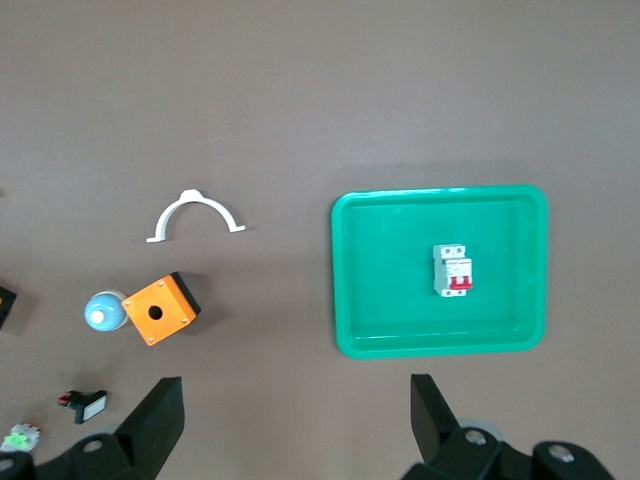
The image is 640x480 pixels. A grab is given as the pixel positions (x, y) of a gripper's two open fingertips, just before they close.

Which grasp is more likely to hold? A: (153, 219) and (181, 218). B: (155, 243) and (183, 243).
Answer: A

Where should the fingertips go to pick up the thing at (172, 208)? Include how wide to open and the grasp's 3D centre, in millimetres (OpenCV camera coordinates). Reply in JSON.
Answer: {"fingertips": [[190, 184], [194, 209]], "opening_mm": 40, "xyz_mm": [-202, -69, 601]}

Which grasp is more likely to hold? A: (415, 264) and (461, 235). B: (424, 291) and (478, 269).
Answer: B

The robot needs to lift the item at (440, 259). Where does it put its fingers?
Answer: [[428, 285], [475, 257]]

